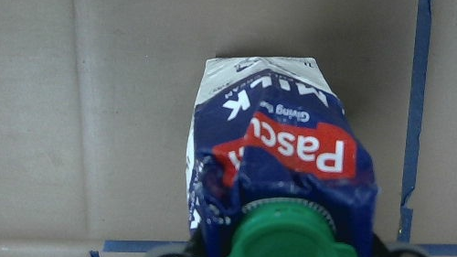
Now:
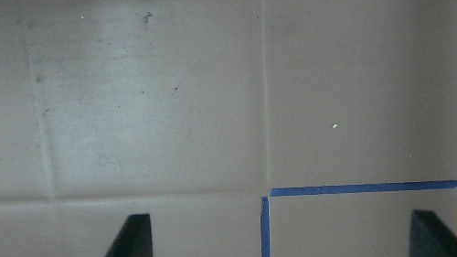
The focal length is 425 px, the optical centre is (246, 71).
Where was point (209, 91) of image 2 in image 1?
[7, 86]
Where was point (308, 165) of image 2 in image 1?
[160, 207]
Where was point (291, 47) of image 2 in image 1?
[130, 25]
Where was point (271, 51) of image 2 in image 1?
[99, 31]
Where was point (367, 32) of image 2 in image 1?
[248, 9]
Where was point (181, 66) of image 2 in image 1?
out of view
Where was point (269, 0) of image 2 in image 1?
out of view
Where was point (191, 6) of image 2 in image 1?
out of view
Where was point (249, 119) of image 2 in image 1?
[70, 133]
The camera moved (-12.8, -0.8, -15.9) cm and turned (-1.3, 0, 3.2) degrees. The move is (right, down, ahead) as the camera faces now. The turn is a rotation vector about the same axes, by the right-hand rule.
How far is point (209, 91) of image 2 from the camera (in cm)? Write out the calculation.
Match in image 1: (7, 86)
Lens distortion: small
Without the rotation = (7, 86) rotated by (1.3, 0, -3.2) degrees = (8, 90)
Disparity in x = 8 - 209 = -201 px
Pixels from centre = 8 - 246 = -238 px
Depth = (focal length · move right - pixels from centre · move ahead) / disparity = (425 · (-12.8) - (-238) · (-15.9)) / (-201) = (-5440 - 3784.2) / (-201) = -9224.2 / (-201) = 45.9 cm
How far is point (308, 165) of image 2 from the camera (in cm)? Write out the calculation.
Match in image 1: (160, 207)
Lens distortion: small
Without the rotation = (160, 207) rotated by (1.3, 0, -3.2) degrees = (168, 201)
Disparity in x = 168 - 308 = -140 px
Pixels from centre = 168 - 246 = -78 px
Depth = (focal length · move right - pixels from centre · move ahead) / disparity = (425 · (-12.8) - (-78) · (-15.9)) / (-140) = (-5440 - 1240.2) / (-140) = -6680.2 / (-140) = 47.7 cm
